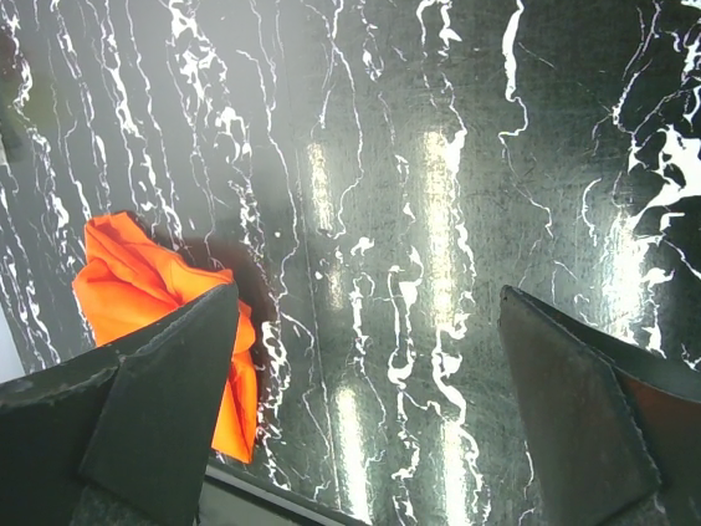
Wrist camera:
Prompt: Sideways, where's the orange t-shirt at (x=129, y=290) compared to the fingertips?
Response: Should be 0.229 m to the left.

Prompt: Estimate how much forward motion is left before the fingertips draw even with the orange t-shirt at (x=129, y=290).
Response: Something like 0.178 m.

